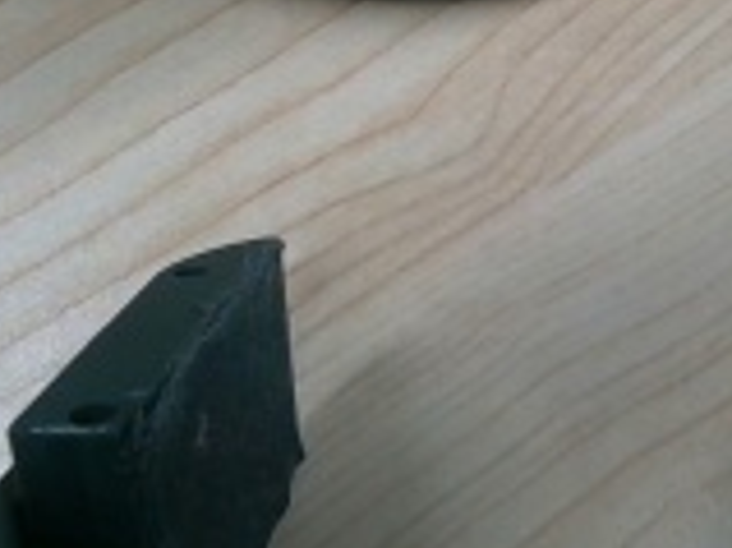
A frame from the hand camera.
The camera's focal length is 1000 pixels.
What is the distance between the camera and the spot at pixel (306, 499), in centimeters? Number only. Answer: 10.3
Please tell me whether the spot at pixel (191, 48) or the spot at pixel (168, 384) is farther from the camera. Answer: spot at pixel (191, 48)
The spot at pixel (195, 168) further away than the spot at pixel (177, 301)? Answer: yes
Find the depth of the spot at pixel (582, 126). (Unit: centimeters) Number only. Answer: 12.2
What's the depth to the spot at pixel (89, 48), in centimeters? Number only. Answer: 13.7
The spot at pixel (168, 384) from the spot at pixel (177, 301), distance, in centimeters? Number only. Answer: 1.4
